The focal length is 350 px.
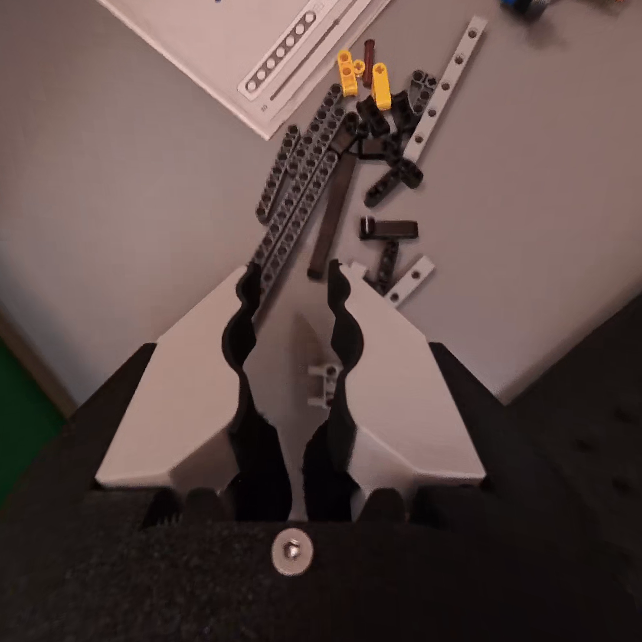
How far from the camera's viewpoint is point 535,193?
0.195m

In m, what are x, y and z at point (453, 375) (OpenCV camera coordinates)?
(0.031, 0.013, 0.088)

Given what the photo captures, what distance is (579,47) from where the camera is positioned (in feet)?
0.645

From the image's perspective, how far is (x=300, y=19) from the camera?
190 millimetres

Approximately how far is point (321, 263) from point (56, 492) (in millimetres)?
146

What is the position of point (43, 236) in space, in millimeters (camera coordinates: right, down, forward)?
(-161, -49, 188)

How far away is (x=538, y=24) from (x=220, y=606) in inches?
11.17

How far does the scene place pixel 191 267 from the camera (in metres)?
0.190

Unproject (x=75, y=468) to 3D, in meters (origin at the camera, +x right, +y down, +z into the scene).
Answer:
(-0.045, 0.027, 0.062)

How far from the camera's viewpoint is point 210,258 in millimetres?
190

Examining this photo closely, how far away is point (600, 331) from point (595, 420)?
4.6 centimetres

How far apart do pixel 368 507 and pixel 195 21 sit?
0.834 feet

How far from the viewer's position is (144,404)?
0.246 ft

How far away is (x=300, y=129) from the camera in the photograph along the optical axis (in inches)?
7.59

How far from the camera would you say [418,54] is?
0.195m

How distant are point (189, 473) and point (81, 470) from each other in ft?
0.065

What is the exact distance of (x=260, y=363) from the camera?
190mm

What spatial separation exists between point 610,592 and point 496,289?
0.158 m
